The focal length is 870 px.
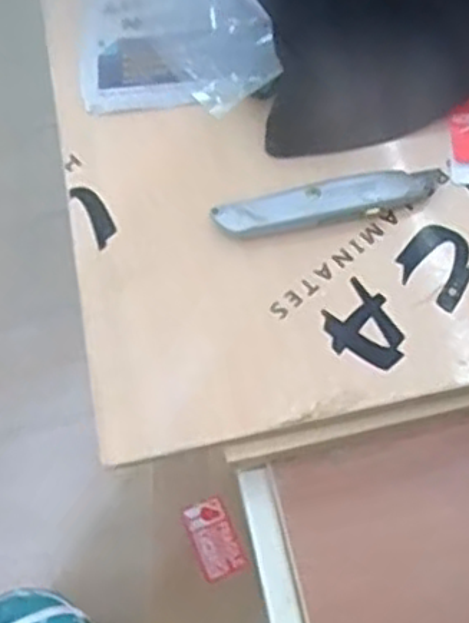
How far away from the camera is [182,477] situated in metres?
1.011

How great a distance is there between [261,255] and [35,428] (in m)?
0.903

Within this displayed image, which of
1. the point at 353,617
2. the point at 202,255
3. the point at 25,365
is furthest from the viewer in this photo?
the point at 25,365

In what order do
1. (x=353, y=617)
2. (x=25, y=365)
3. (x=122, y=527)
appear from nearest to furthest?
1. (x=353, y=617)
2. (x=122, y=527)
3. (x=25, y=365)

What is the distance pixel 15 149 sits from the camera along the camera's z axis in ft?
5.393

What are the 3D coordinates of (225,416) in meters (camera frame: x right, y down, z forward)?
(-0.005, 0.067, 0.557)

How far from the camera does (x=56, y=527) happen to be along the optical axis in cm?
134.4

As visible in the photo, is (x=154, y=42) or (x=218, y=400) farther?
(x=154, y=42)

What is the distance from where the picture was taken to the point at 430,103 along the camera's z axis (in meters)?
0.631

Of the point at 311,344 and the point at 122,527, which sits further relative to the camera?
the point at 122,527

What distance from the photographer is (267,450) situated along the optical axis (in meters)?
0.561

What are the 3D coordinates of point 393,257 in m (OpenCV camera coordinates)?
(0.110, -0.038, 0.598)

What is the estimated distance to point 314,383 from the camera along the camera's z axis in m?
0.561

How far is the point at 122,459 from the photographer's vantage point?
1.799 feet

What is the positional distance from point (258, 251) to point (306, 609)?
0.239 metres

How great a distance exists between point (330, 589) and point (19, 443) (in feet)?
3.116

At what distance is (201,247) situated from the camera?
61.0 centimetres

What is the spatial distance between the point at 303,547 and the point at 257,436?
7.9 cm

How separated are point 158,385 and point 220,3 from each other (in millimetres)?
292

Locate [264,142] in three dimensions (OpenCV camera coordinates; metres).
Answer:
(0.022, -0.124, 0.641)

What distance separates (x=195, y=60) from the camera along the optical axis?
0.665 metres

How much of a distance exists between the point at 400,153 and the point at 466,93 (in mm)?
71

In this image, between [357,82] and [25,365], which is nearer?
[357,82]
